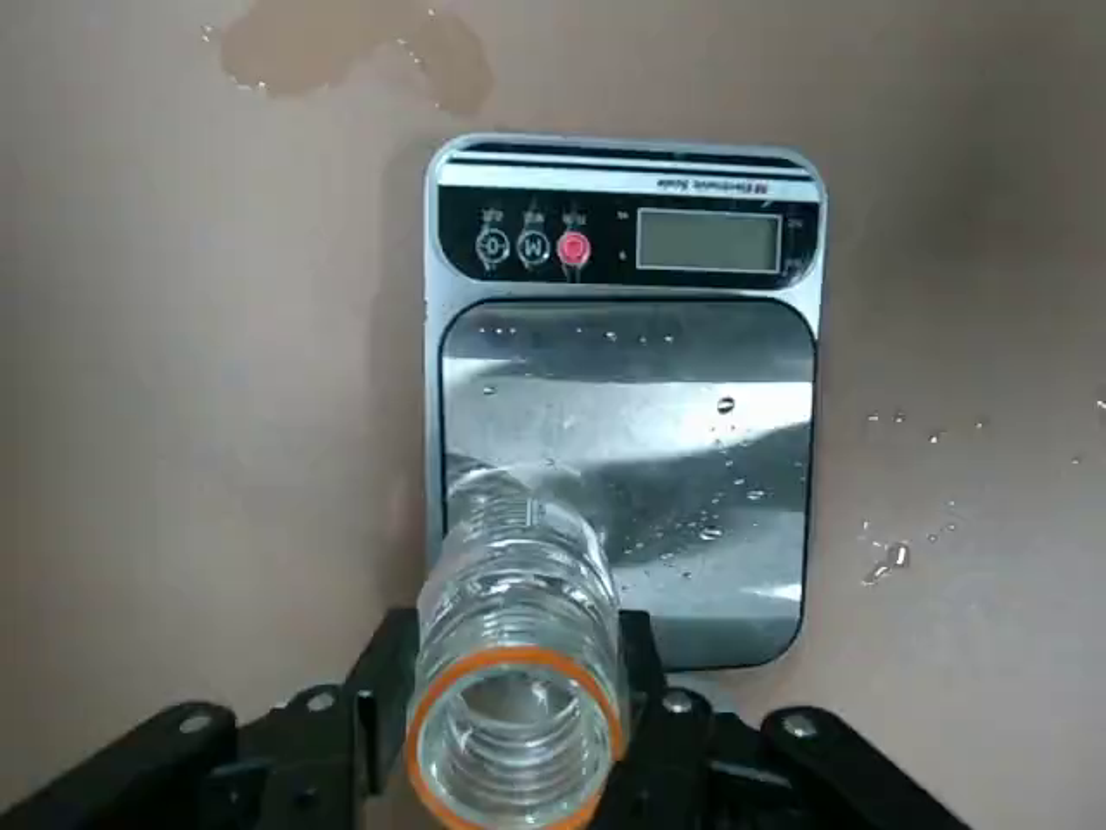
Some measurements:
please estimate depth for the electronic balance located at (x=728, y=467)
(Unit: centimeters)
about 24.4 cm

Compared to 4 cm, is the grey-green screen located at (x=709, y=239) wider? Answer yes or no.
no

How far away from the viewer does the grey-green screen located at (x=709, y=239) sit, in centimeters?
about 24.4 cm

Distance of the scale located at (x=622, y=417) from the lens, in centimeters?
about 24.0 cm

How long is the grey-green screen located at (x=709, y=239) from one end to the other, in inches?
about 2.1 in

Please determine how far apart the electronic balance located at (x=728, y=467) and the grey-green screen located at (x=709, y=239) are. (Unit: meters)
about 0.084 m

